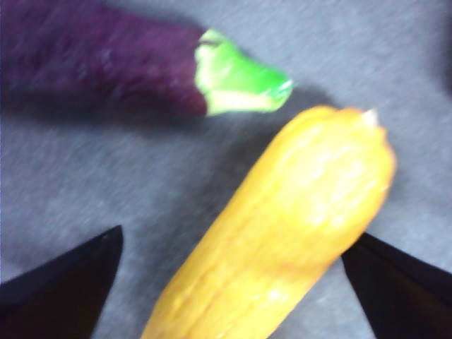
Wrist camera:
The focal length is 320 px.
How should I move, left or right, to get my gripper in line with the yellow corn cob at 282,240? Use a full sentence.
In the photo, the yellow corn cob at 282,240 is found to the right of the gripper.
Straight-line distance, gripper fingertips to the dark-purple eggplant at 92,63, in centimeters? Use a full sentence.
The separation between the fingertips and the dark-purple eggplant at 92,63 measures 8.1 cm.
